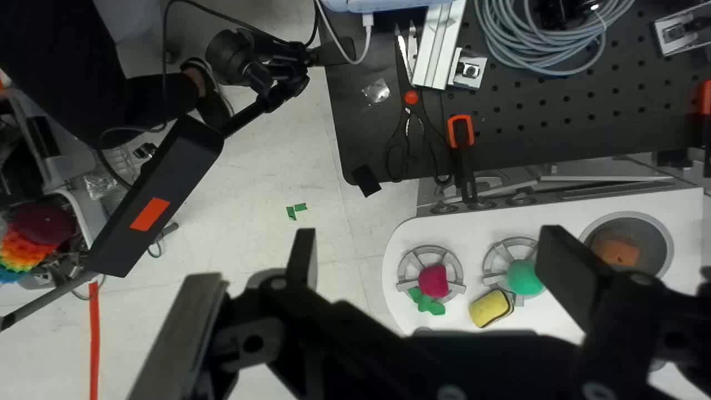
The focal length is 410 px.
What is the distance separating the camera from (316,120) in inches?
50.42

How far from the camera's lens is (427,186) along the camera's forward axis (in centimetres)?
108.7

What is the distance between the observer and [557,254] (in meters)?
0.146

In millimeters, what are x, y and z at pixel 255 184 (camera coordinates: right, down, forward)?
(-338, -55, 1383)

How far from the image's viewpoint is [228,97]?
51.68 inches

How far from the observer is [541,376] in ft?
0.273

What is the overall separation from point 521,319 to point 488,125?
494mm

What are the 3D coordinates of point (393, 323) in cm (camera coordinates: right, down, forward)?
(13.3, 43.0, 143.0)

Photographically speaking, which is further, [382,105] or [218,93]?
[218,93]

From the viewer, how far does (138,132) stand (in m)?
1.009

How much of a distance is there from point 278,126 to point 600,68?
0.978 m

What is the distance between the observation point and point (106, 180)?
1380mm

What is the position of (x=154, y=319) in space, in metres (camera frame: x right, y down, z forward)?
(-0.803, 0.474, 1.628)

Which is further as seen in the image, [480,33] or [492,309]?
[492,309]

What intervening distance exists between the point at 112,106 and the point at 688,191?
110.5 centimetres

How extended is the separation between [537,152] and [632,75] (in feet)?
0.468

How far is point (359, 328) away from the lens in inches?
3.51

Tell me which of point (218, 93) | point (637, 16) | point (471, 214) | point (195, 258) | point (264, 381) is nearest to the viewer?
point (637, 16)

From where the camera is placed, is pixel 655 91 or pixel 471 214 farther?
pixel 471 214

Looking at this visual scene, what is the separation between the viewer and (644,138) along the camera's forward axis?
52.1cm

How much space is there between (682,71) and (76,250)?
1580mm

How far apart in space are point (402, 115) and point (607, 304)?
46.3 cm

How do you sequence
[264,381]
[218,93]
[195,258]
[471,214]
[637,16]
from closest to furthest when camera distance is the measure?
[637,16]
[471,214]
[218,93]
[195,258]
[264,381]
